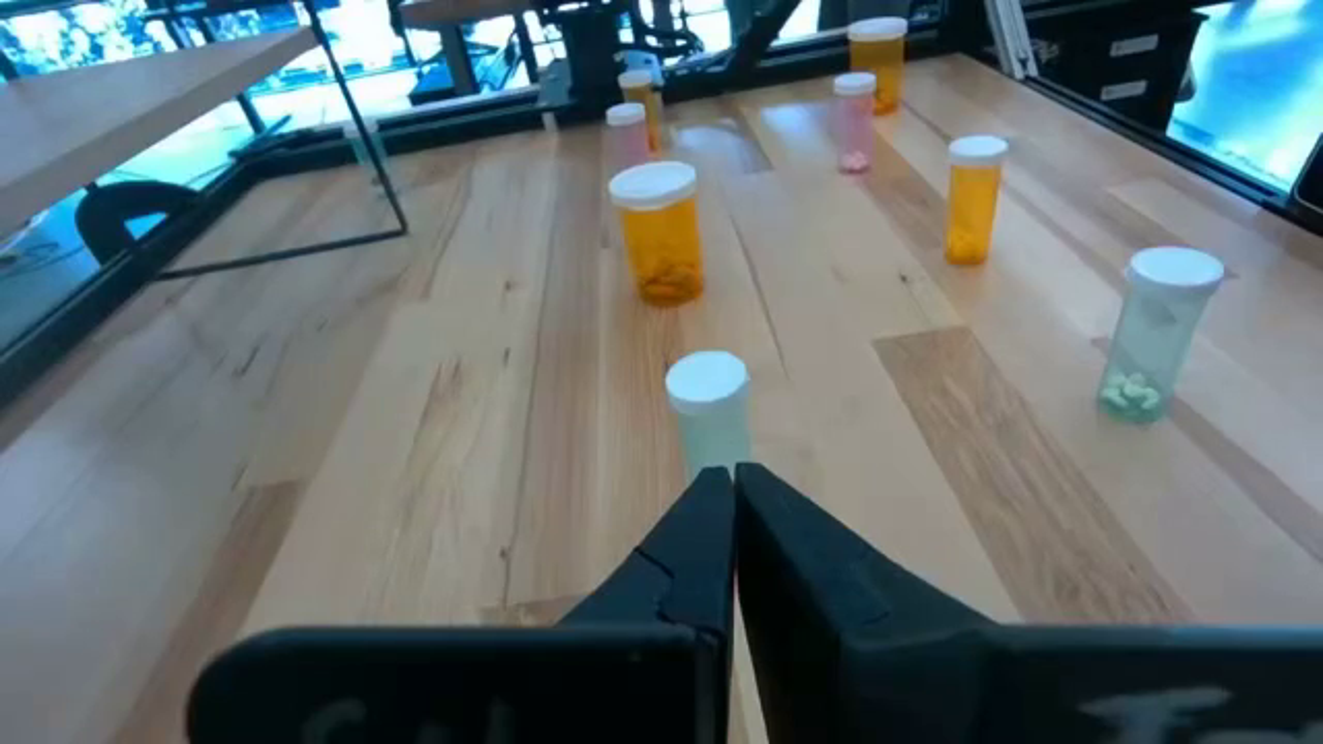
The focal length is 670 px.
Q: Is the breadth of the white cap smaller than 1 cm? Reply YES or NO.
A: NO.
Q: Depth of the white cap from the viewer? I need it in centimeters.
A: 22.0 cm.
